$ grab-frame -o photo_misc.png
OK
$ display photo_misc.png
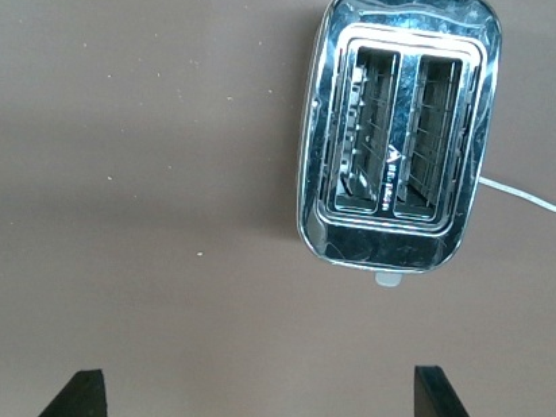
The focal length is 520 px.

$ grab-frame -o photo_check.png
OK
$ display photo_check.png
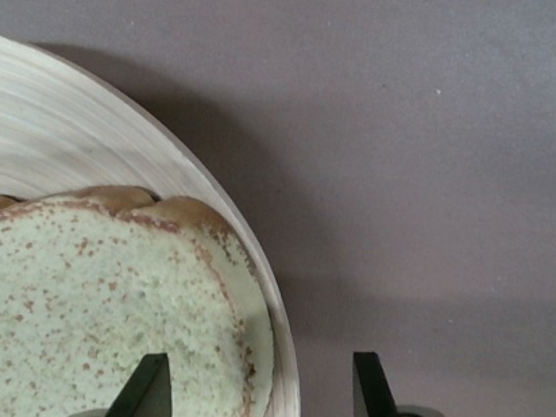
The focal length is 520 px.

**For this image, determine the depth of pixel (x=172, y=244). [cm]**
18.6

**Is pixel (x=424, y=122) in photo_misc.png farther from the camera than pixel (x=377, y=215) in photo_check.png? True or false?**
true

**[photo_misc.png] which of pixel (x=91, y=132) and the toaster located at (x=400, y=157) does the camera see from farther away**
pixel (x=91, y=132)

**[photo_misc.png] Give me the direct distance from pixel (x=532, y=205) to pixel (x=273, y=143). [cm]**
32.4

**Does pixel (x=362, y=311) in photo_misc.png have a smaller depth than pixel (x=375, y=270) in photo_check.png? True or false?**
false

